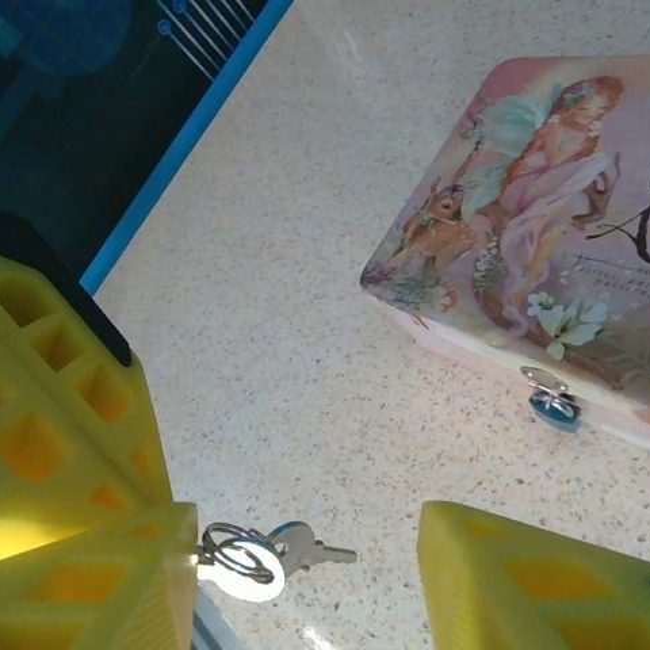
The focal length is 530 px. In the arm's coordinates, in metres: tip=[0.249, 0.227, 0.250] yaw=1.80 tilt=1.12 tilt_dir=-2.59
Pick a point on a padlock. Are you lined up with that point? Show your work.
Padlock: at (551, 405)
Spot straight below the gripper: (568, 614)
Gap right in the image ≈ 0.023 m, ignoring height (the point only appears left of the landing spot because of the viewpoint)
Gap up in the image ≈ 0.089 m
Image right, in the arm's axes = (cos(yaw), sin(yaw)) = (cos(1.80), sin(1.80)) = (-0.227, 0.974)
Image up, in the arm's axes = (-sin(yaw), cos(yaw)) = (-0.974, -0.227)
Move = gap right × image right + gap up × image up = 0.023 × (-0.227, 0.974) + 0.089 × (-0.974, -0.227) = (-0.092, 0.002) m
New position = tip + move = (0.249, 0.227) + (-0.092, 0.002) = (0.157, 0.229) m
Length of the move = √((-0.092)² + 0.002²) = 0.092 m
Lined up (within 0.02 m)? 0.092 ≥ 0.02, so no
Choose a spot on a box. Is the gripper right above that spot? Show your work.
Box: at (599, 230)
Spot straight below the gripper: (568, 614)
Gap right in the image ≈ 0.068 m
Gap up in the image ≈ 0.155 m
Image right, in the arm's axes = (cos(yaw), sin(yaw)) = (cos(1.80), sin(1.80)) = (-0.227, 0.974)
Image up, in the arm's axes = (-sin(yaw), cos(yaw)) = (-0.974, -0.227)
Move = gap right × image right + gap up × image up = 0.068 × (-0.227, 0.974) + 0.155 × (-0.974, -0.227) = (-0.166, 0.031) m
New position = tip + move = (0.249, 0.227) + (-0.166, 0.031) = (0.083, 0.258) m
Length of the move = √((-0.166)² + 0.031²) = 0.169 m
Lined up (within 0.02 m)? 0.169 ≥ 0.02, so no
